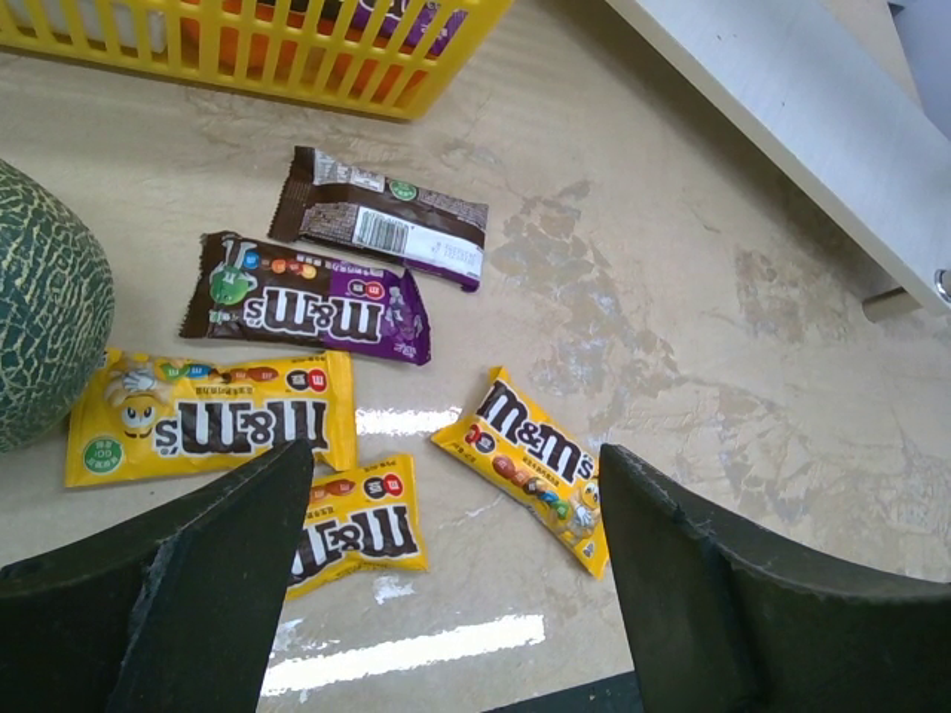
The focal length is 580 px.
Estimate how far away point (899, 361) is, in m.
0.544
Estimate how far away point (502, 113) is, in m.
0.423
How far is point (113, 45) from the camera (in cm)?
29.1
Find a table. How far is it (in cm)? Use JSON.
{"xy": [713, 342], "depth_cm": 45.0}
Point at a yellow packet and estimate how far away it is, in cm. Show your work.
Position in the image: (538, 468)
Edges: (520, 502), (574, 441)
Apparent span = sqrt((574 - 520)^2 + (502 - 441)^2) = 81 px
Real span ≈ 4.9 cm
Depth = focal length * real span / apparent span = 580 * 4.9 / 81 = 35.1 cm
